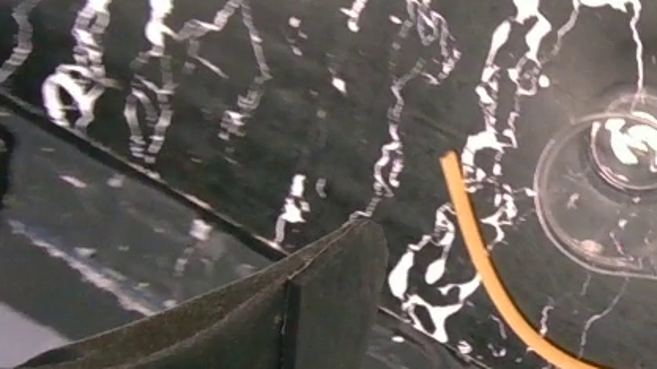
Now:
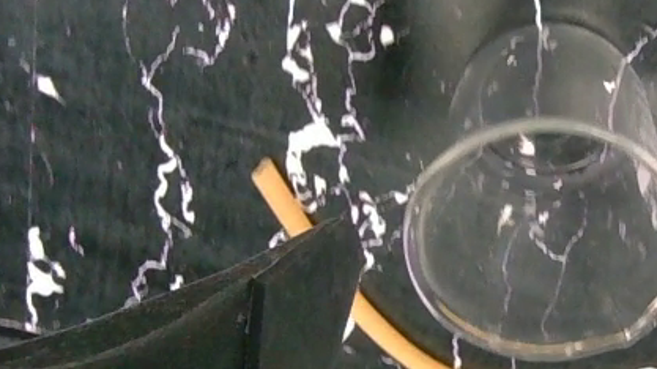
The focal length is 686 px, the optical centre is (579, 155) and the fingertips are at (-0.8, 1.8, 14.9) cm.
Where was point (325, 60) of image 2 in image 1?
[503, 92]
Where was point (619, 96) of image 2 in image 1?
out of view
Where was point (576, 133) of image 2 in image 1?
[650, 153]
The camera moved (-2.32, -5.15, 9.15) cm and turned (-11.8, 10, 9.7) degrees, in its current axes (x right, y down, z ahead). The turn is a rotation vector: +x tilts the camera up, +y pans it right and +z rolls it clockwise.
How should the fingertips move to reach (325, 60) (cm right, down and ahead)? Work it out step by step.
In image 1: (503, 92)
Lens distortion: small
Corrected for the turn = (503, 92) rotated by (11.8, -10, -9.7) degrees = (350, -34)
Shift in y = -34 - 60 = -94 px
Pixels from centre = -34 - 155 = -189 px
Depth = (focal length * move down - pixels from centre * move ahead) / shift = (686 * (-5.15) - (-189) * 9.15) / (-94) = (-3532.9 - (-1729.35)) / (-94) = -1803.55 / (-94) = 19.2 cm
Right of the camera = (x - centre x) * depth / focal length = (325 - 579) * 19.2 / 686 = -7.1 cm
Down from the camera = (y - centre y) * depth / focal length = (60 - 155) * 19.2 / 686 = -2.7 cm
Offset = (right, down, depth) - fingertips = (-7.1, -2.7, 19.2) - (-0.8, 1.8, 14.9) = (-6.3, -4.5, 4.3) cm
Between the fingers? no
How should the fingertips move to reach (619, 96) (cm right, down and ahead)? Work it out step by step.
In image 1: out of view, so can't triangulate
Depth ≈ 17.4 cm
Right of the camera = (x - centre x) * depth / focal length = (619 - 579) * 17.4 / 686 = 1.0 cm
Down from the camera = (y - centre y) * depth / focal length = (96 - 155) * 17.4 / 686 = -1.5 cm
Offset = (right, down, depth) - fingertips = (1.0, -1.5, 17.4) - (-0.8, 1.8, 14.9) = (1.8, -3.3, 2.5) cm
Between the fingers? no
